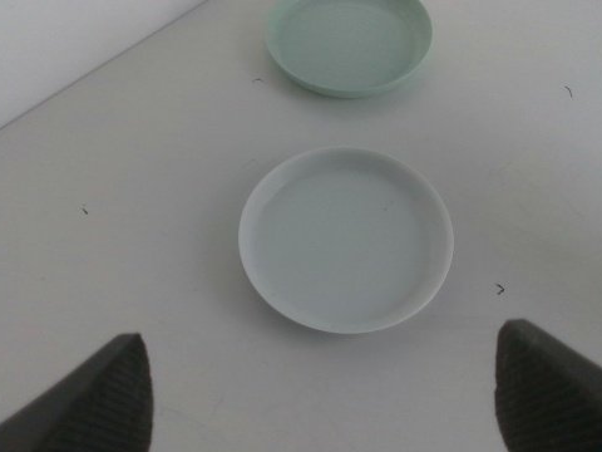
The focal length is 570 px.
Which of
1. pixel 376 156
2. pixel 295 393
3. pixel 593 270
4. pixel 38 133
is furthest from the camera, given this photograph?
pixel 38 133

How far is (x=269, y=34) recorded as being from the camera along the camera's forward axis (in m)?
0.674

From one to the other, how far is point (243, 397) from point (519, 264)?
0.266 metres

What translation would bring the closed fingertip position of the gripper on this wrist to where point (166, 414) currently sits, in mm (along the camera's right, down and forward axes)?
(-110, 116, 326)

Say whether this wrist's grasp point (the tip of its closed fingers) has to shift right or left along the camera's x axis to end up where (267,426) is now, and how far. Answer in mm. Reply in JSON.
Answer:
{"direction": "left", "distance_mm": 31}

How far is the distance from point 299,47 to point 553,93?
294 millimetres

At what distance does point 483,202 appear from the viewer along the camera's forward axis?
21.37 inches

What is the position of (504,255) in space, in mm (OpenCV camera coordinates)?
(183, 27, 510)

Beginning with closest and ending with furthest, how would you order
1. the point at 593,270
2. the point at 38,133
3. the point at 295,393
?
the point at 295,393
the point at 593,270
the point at 38,133

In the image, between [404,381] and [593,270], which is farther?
[593,270]

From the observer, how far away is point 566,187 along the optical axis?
0.546m

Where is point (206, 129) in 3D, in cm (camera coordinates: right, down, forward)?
(-10.4, -10.5, 62.4)

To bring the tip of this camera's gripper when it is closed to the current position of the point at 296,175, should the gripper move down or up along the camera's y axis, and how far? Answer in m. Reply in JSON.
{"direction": "up", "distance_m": 0.082}

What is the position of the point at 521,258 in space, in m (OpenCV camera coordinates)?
(0.197, 0.029, 0.508)

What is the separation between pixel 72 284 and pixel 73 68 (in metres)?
0.238

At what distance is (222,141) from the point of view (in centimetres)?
61.5

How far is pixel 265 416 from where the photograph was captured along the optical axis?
1.454ft

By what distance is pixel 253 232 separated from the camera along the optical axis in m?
0.524

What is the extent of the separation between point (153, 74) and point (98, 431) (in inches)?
24.51

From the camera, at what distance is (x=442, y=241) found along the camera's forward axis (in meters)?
0.507

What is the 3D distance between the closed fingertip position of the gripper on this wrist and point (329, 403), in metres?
0.345

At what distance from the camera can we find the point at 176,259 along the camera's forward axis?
529 mm

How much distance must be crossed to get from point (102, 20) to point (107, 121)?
4.07 inches

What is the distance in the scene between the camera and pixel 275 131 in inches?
24.33

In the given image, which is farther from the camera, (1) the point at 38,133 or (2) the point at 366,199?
(1) the point at 38,133

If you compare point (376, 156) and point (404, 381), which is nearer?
point (404, 381)

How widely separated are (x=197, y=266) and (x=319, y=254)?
11.2cm
